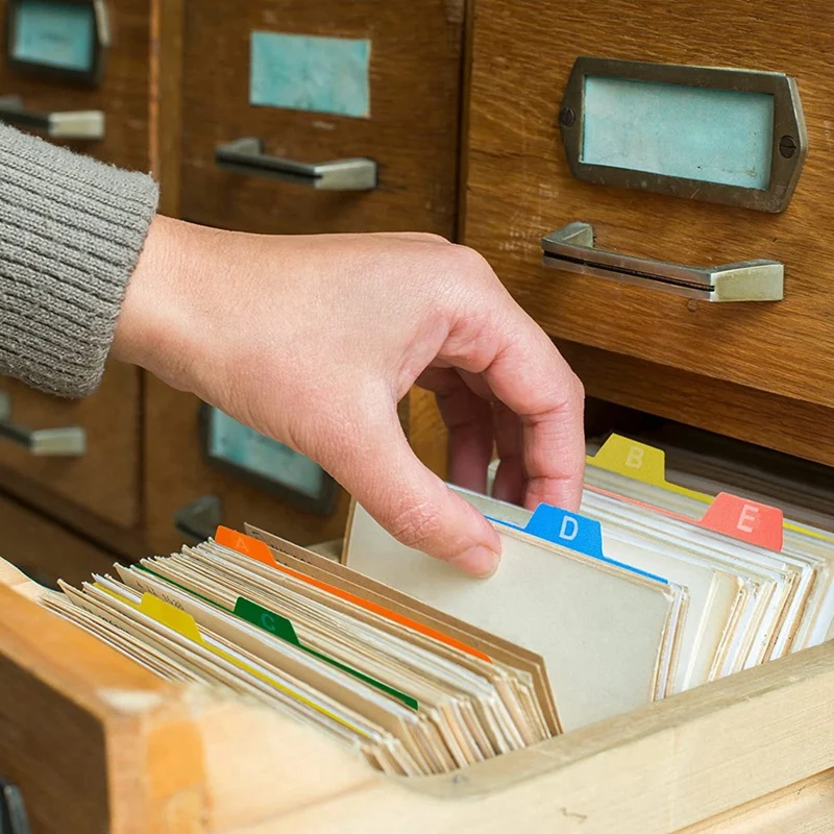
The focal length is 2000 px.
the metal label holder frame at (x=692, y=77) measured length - 0.078 m.
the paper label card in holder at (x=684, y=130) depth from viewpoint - 0.636 m.
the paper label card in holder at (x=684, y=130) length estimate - 0.078 m.
